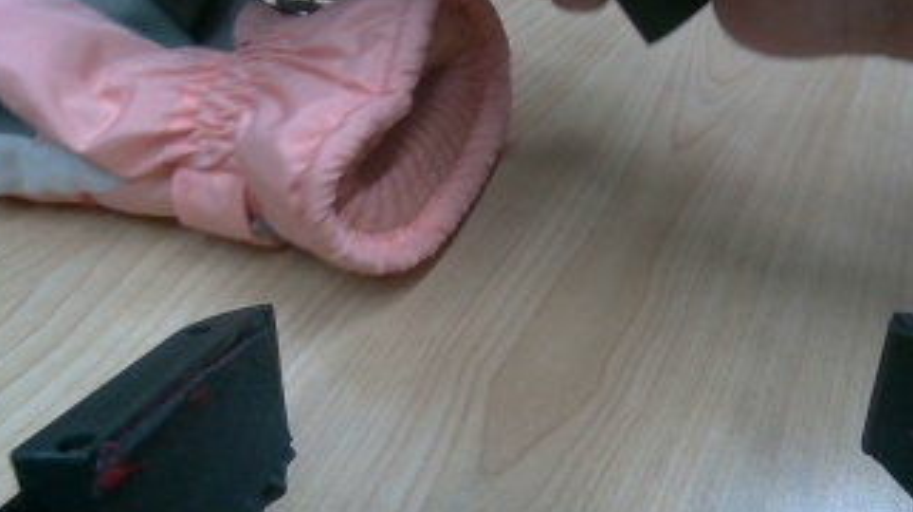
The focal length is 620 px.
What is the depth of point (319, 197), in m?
0.134
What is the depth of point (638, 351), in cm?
14.9
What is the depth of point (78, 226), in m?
0.176
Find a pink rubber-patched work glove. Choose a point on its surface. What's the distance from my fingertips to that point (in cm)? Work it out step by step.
Where the fingertips would meet: at (570, 354), depth ≈ 11.4 cm
Pink rubber-patched work glove: at (314, 137), depth ≈ 13.6 cm
Forward = object depth − fingertip depth = 13.6 − 11.4 = 2.2 cm
Right of the fingertips ≈ -5.4 cm
Down from the fingertips ≈ -4.6 cm
Total distance = √(forward² + right² + down²) = √(2.2² + (-5.4)² + (-4.6)²) = 7.4 cm
